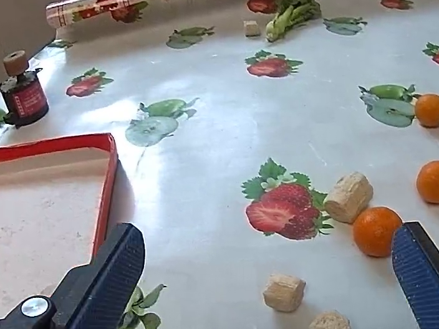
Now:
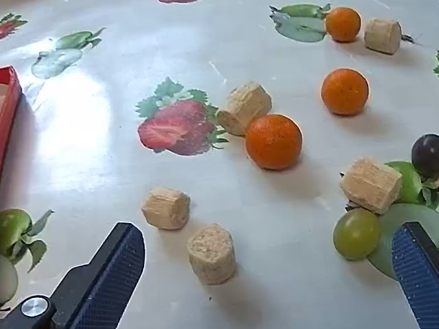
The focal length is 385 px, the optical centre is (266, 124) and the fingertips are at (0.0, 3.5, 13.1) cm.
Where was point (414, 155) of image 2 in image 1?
out of view
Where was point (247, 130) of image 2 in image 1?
[355, 220]
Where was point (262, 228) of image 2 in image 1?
[368, 312]
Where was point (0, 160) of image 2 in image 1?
[104, 230]
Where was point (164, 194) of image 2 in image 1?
[285, 281]
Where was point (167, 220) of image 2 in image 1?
[287, 304]
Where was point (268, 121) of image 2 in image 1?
[376, 214]
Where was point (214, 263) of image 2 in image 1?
out of view
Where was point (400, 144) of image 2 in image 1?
out of view
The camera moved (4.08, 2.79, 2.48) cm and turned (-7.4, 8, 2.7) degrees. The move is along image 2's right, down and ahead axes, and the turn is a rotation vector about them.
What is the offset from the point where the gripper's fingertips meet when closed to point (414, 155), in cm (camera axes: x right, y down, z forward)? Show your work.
In image 1: out of view, so can't triangulate
Depth ≈ 24.3 cm
Right of the camera ≈ 9.8 cm
Down from the camera ≈ 2.1 cm
From the fingertips = (right, down, depth) − fingertips = (9.8, 2.1, 24.3) − (0.0, 3.5, 13.1) = (9.8, -1.4, 11.2) cm
If I closed now, would that point be between the fingertips? no
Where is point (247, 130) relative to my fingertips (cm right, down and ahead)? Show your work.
In image 1: (355, 220)
Lens distortion: too large to triangulate
Depth ≈ 25.0 cm
Right of the camera = (x − centre x) × depth ÷ focal length = (247 − 266) × 25.0 ÷ 385 = -1.2 cm
Down from the camera = (y − centre y) × depth ÷ focal length = (130 − 124) × 25.0 ÷ 385 = 0.4 cm
From the fingertips = (right, down, depth) − fingertips = (-1.2, 0.4, 25.0) − (0.0, 3.5, 13.1) = (-1.2, -3.1, 11.9) cm
If I closed now, would that point be between the fingertips? no
